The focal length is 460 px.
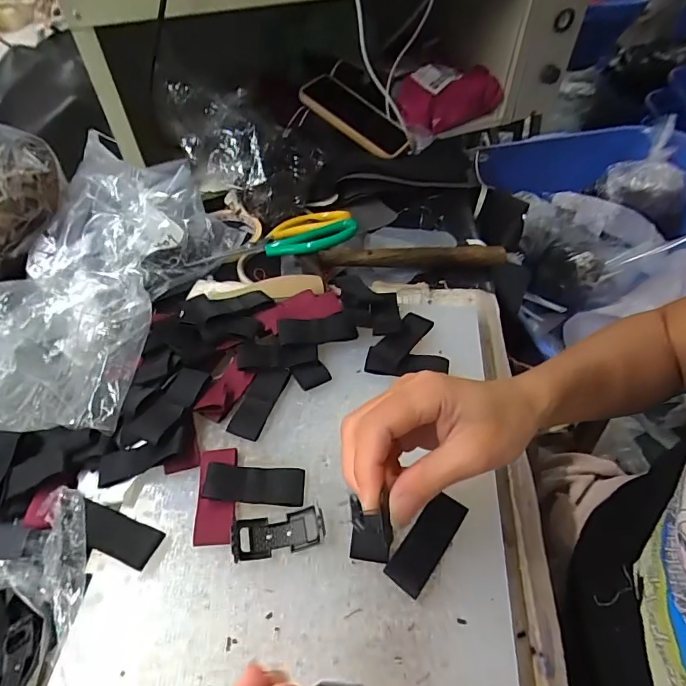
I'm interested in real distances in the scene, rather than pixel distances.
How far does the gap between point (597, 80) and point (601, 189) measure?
181.5cm

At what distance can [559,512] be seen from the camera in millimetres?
436

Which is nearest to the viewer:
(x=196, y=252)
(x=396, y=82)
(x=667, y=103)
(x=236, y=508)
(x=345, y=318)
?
(x=236, y=508)

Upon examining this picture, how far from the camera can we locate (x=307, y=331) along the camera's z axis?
0.393m

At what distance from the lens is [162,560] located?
0.971 feet

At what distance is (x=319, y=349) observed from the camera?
39.9cm

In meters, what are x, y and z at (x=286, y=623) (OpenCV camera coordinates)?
(-0.033, 0.166, 0.273)

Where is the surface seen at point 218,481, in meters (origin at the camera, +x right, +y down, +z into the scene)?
(-0.086, 0.095, 0.317)

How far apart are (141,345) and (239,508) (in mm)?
156

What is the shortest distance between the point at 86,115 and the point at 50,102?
0.055m

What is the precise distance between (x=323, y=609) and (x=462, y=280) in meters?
0.377

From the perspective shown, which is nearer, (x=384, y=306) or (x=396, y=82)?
(x=384, y=306)

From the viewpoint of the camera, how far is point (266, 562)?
293mm

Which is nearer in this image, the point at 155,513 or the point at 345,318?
the point at 155,513

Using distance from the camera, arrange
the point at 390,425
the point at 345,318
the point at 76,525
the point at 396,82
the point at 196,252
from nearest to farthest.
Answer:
1. the point at 390,425
2. the point at 76,525
3. the point at 345,318
4. the point at 196,252
5. the point at 396,82

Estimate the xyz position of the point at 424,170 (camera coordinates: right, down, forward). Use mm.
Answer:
(112, -237, 633)

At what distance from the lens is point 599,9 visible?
108.2cm

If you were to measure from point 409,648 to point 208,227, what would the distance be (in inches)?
17.37

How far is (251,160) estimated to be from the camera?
55.9cm

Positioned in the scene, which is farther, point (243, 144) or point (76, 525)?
point (243, 144)

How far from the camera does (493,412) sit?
0.244 metres

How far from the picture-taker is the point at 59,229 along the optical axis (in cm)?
49.5

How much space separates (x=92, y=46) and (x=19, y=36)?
53.3 cm
